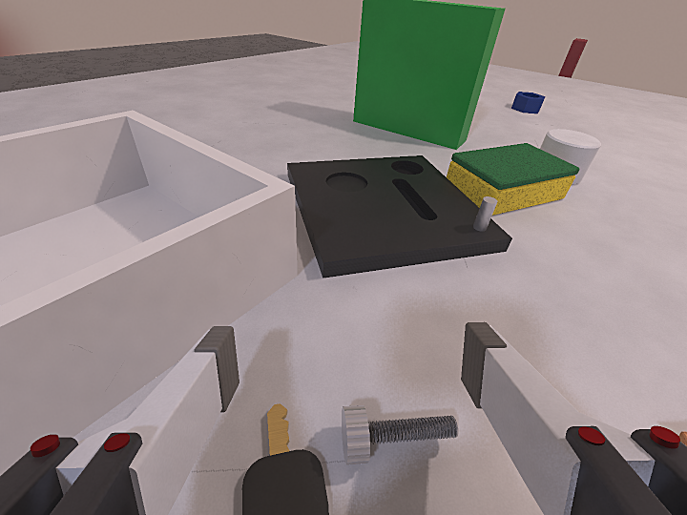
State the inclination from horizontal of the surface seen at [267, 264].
~90 deg

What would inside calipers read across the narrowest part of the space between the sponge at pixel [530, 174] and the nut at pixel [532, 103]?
~9.2 in

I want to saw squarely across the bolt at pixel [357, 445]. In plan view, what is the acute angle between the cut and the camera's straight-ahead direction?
~6 deg

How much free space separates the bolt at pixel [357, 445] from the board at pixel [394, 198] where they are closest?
~3.3 in

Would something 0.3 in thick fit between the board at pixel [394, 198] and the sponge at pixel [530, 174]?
no

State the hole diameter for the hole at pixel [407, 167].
~1.1 in

